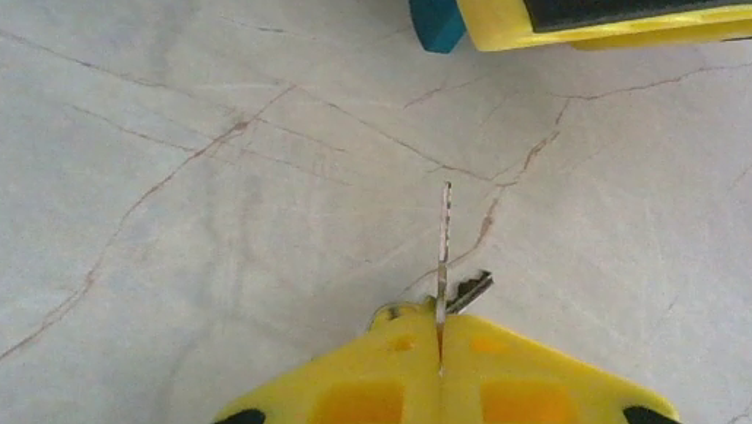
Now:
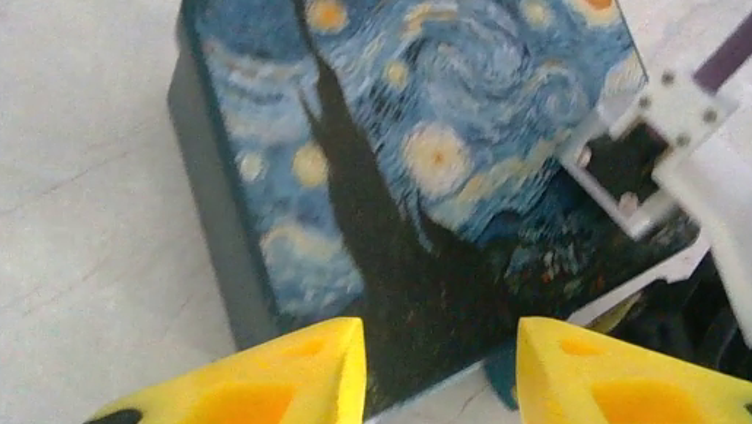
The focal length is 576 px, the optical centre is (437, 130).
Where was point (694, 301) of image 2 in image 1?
moved
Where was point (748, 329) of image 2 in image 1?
out of view
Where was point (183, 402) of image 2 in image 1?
on the gripper
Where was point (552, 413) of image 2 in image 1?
on the gripper
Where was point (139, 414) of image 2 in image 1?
on the gripper
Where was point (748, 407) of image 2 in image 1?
on the gripper
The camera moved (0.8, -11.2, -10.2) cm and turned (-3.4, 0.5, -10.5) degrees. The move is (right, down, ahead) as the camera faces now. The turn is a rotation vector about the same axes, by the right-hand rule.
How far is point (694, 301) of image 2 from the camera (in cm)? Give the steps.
In image 1: it moved, so can't triangulate
Estimated depth ≈ 17.3 cm
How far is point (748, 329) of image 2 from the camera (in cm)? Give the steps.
In image 1: out of view, so can't triangulate
Estimated depth ≈ 15.1 cm
